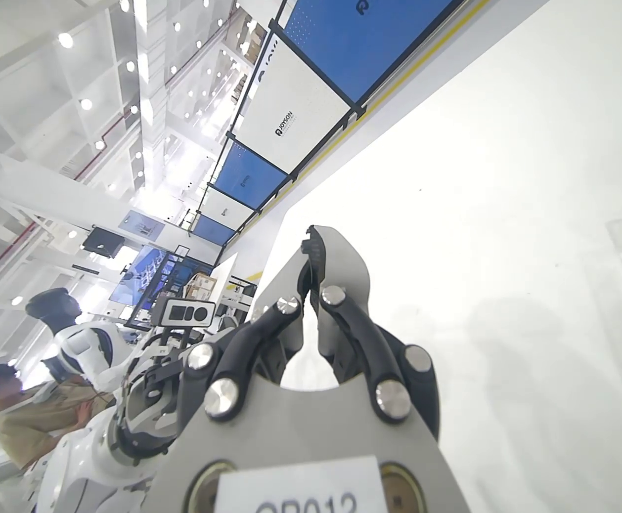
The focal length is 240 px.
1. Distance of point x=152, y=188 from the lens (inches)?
221.3 in
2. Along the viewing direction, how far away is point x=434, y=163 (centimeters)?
31.8 cm
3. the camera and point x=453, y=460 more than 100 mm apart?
Yes
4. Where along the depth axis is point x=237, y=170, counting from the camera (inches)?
135.6 in
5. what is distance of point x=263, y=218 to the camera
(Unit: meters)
3.728 m
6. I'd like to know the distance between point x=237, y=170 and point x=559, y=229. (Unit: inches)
148.5 in
